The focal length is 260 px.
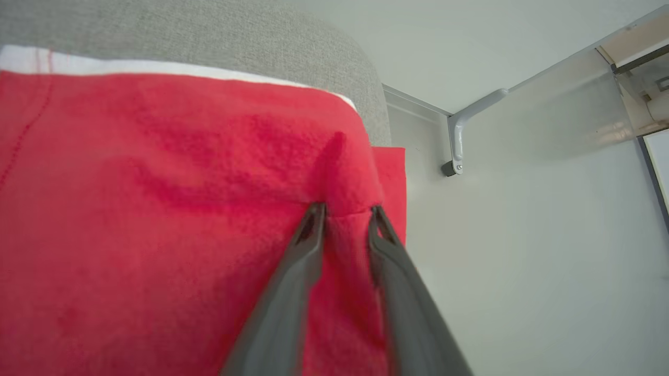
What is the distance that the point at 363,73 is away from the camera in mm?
275

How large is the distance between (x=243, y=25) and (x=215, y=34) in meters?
0.030

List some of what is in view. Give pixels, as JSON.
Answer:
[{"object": "grey bracket", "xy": [457, 136]}]

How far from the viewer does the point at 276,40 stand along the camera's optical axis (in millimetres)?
220

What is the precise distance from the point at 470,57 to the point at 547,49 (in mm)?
248

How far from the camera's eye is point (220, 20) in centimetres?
19.4

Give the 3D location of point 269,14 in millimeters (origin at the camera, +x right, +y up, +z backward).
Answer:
(-59, 154, -227)

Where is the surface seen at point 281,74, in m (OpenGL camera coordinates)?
(-0.044, 0.092, -0.210)

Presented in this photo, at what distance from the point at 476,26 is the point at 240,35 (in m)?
0.582

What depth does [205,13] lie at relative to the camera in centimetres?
18.8

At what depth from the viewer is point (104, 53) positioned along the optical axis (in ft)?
0.469

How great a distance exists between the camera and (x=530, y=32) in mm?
592

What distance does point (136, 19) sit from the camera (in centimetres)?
15.9

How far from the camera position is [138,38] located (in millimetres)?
156

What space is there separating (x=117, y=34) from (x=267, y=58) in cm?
9.7
